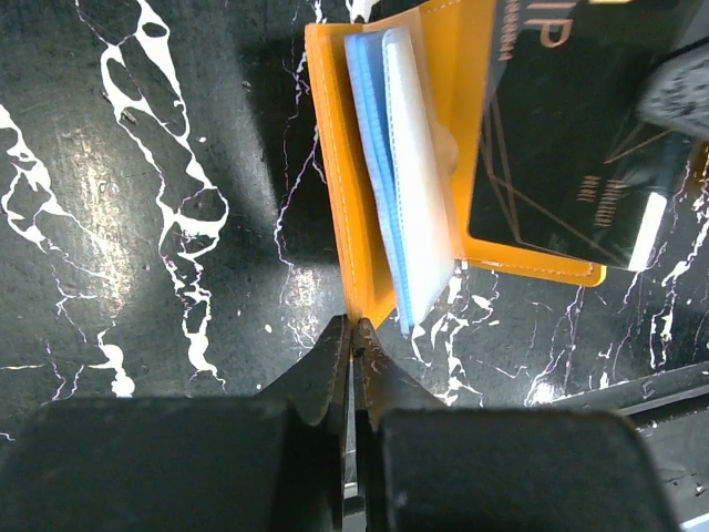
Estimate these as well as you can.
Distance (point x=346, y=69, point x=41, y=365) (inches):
6
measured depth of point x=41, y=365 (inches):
7
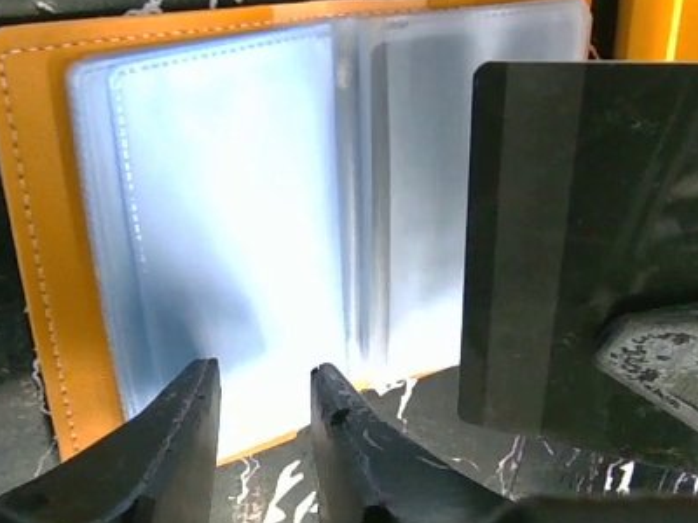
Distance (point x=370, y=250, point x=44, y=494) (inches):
4
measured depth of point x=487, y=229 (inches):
6
